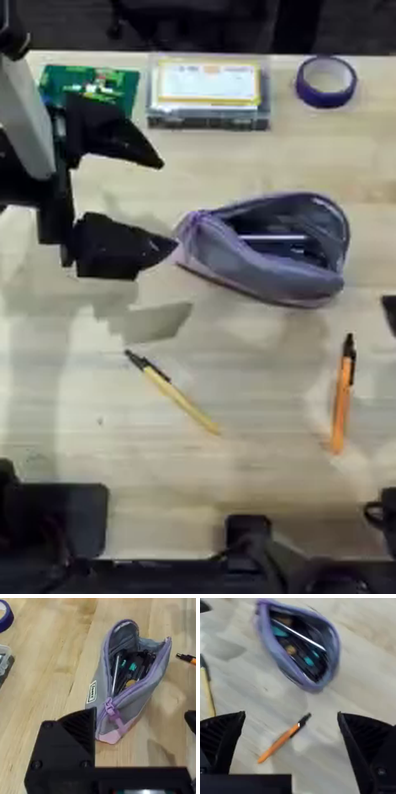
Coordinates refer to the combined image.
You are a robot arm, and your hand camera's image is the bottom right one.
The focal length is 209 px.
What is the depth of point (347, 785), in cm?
40.9
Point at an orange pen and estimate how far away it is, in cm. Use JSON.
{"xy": [283, 737], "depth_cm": 42.6}
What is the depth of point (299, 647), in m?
0.438
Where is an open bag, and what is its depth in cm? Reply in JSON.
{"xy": [298, 646], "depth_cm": 43.9}
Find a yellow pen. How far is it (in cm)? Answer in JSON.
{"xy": [207, 683], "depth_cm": 45.5}
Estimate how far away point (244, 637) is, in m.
0.472
